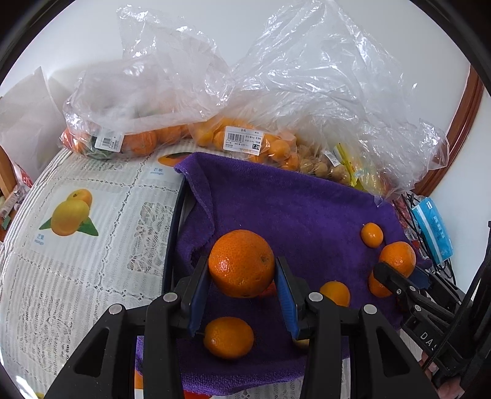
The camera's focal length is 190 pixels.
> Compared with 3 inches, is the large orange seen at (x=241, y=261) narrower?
yep
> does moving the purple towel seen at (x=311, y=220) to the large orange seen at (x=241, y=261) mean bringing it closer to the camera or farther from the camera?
closer
